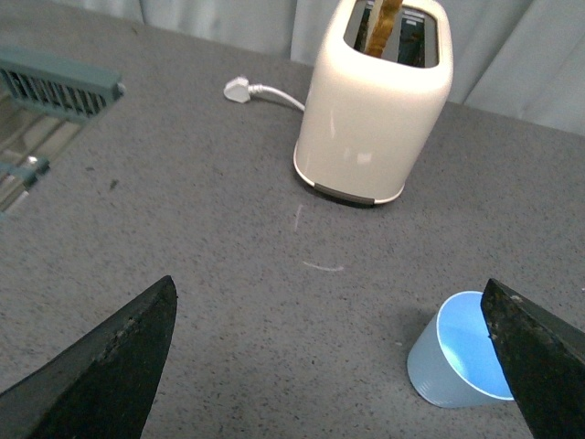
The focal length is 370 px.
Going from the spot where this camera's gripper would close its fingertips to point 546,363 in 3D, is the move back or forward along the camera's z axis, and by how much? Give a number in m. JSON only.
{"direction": "back", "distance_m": 0.024}

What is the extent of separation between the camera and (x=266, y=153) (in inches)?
18.14

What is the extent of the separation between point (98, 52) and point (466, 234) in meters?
0.592

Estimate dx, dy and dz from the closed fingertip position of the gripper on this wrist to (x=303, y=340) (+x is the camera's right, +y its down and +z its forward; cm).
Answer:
(-0.1, 8.3, 21.6)

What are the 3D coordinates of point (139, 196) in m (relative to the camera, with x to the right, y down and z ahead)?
(-0.165, -0.031, 0.392)

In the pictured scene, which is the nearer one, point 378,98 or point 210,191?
point 378,98

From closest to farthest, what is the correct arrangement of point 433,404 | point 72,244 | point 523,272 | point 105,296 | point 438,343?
point 438,343 < point 433,404 < point 105,296 < point 72,244 < point 523,272

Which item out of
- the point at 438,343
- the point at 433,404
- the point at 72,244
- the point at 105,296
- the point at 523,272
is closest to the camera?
the point at 438,343

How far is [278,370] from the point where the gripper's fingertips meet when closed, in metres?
0.223

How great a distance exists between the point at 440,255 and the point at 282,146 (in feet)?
0.761

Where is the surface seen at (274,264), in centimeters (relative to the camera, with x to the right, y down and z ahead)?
(-1.7, 3.9, 36.1)

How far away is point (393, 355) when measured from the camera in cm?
32.1

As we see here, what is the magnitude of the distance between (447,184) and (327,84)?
235 millimetres

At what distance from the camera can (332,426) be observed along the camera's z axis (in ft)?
0.919

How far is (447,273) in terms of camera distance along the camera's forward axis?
0.384 meters

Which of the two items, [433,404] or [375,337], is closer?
[433,404]

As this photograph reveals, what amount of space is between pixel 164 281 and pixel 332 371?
0.807 feet

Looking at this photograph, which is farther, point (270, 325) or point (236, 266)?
point (236, 266)

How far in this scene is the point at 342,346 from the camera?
320 mm

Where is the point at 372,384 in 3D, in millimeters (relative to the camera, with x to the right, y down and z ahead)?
(67, 133, 303)

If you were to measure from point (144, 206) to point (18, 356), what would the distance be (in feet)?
0.558

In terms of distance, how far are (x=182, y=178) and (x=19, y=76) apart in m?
0.323

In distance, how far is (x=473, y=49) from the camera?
21.58 inches

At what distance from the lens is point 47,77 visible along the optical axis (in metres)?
0.509

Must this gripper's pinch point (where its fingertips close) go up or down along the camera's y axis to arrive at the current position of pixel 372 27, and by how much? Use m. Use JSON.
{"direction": "up", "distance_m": 0.192}

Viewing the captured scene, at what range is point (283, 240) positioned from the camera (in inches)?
14.96

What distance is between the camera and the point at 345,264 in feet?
1.223
